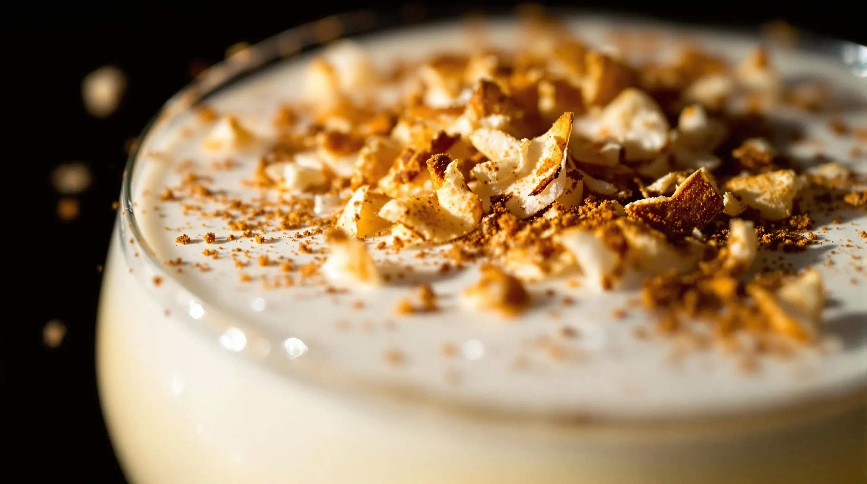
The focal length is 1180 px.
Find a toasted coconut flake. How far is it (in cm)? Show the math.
Pixel: (624, 252)
Opposite edges: (556, 238), (699, 257)
Size in pixels = sqrt((699 - 556)**2 + (257 - 238)**2) = 144 px
Physical size ~ 1.3 cm
Depth = focal length * physical size / size in pixels = 1180 * 1.3 / 144 = 10.7 cm
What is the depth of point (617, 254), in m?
0.106
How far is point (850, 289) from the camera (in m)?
0.109
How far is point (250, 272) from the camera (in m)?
0.111
